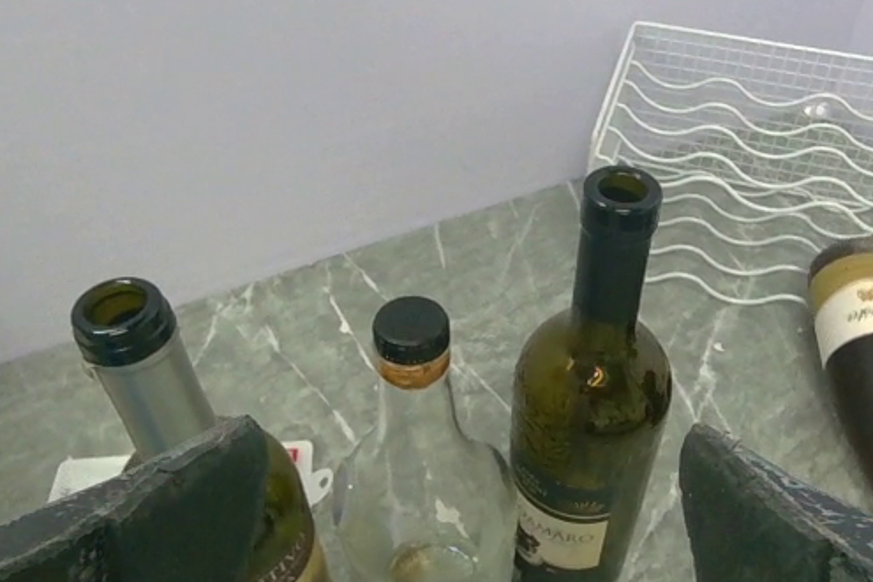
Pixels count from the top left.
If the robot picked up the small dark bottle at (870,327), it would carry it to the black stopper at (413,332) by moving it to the left in the frame.
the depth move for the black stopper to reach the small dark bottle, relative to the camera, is farther
